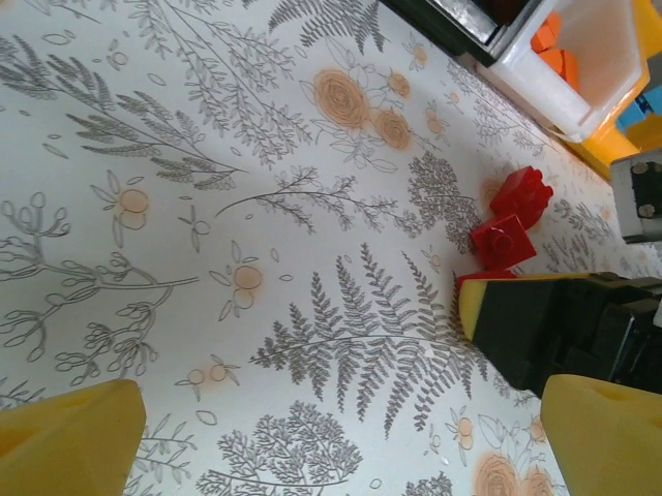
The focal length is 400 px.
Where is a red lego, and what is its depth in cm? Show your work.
Position in the image: (502, 242)
Edges: (478, 254), (524, 231)
Apparent size = sqrt((524 - 478)^2 + (254 - 231)^2) = 51 px
Physical size ≈ 3.4 cm
Depth = focal length * physical size / apparent size = 400 * 3.4 / 51 = 26.7 cm
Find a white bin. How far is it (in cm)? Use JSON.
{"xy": [598, 31], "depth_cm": 37.8}
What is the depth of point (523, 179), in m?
0.301
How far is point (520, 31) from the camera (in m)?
0.290
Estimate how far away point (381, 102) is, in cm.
26.5
